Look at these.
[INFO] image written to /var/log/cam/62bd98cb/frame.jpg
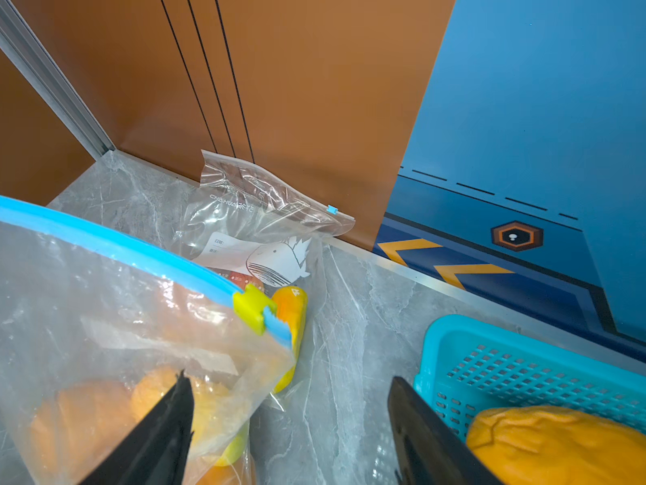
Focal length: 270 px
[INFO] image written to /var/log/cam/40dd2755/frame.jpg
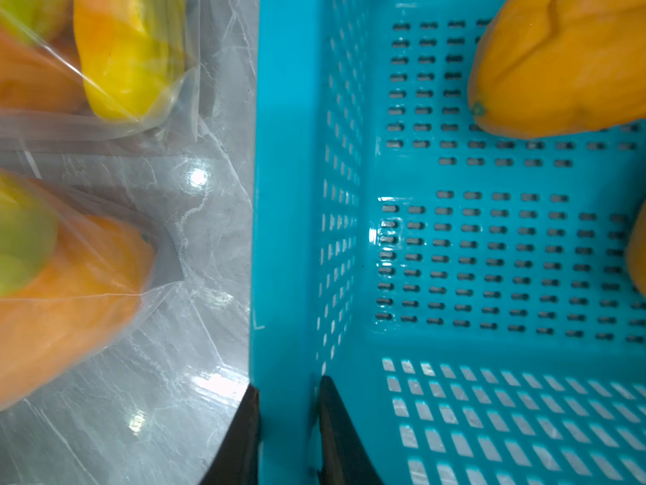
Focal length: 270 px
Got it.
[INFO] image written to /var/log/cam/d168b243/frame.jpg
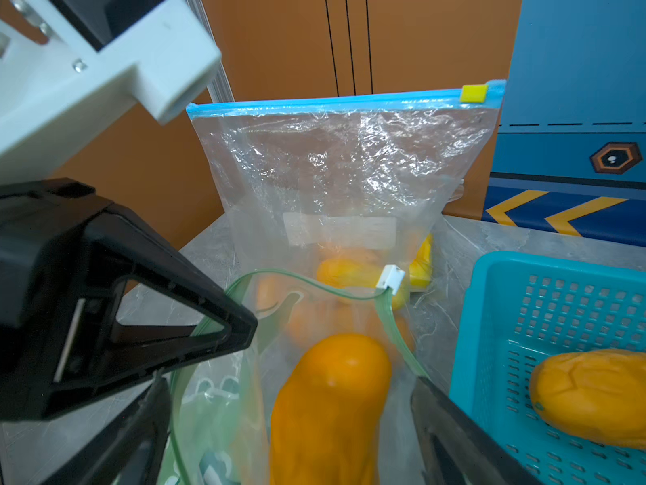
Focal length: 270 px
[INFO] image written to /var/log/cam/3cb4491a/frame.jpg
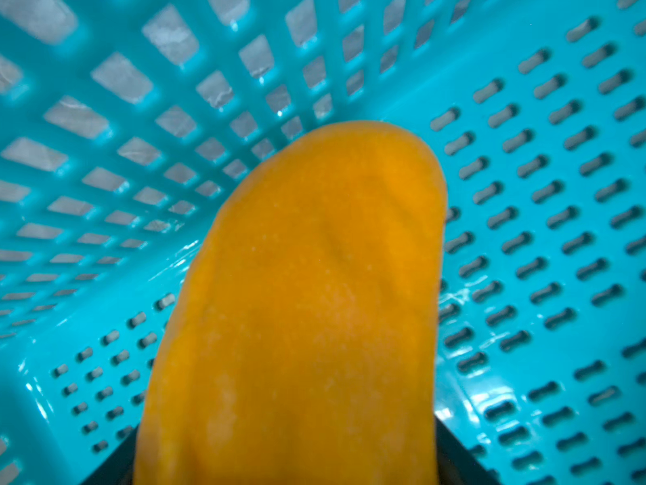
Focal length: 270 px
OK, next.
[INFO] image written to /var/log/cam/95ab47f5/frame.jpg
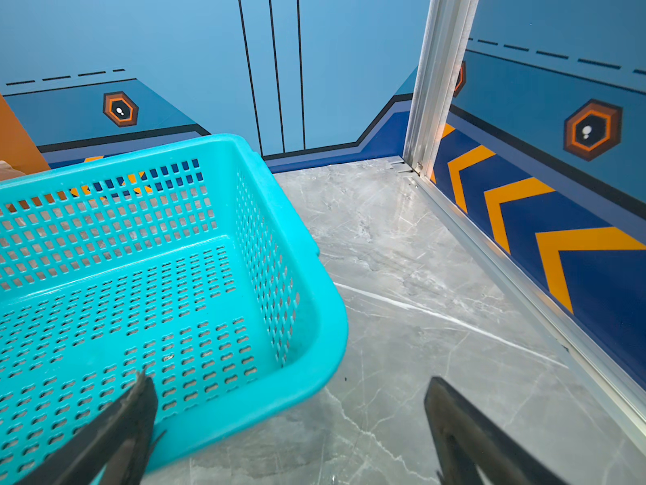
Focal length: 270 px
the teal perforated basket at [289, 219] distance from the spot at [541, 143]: 29.9 cm.
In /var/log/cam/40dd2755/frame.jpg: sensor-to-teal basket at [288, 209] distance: 6.9 cm.
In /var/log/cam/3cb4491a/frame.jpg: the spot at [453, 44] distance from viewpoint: 8.7 cm.
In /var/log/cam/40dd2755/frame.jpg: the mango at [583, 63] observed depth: 11.1 cm.
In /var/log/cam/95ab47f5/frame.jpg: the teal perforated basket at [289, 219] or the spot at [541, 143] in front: The teal perforated basket at [289, 219].
